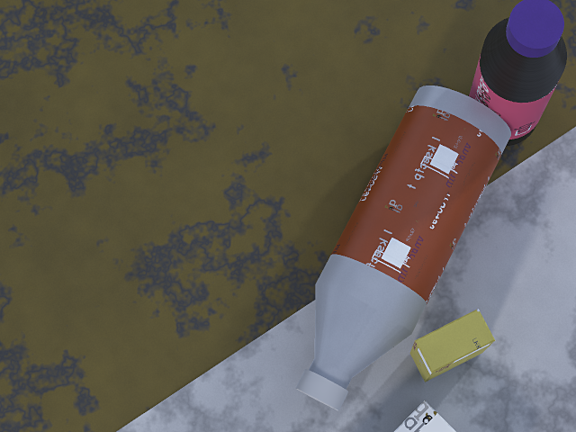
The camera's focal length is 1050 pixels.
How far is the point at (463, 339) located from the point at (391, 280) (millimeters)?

~55 millimetres

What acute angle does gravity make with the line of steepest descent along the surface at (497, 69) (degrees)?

~22°

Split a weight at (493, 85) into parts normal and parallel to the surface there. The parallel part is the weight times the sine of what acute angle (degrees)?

~89°

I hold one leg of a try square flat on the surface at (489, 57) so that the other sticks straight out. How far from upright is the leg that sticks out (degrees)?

~68°

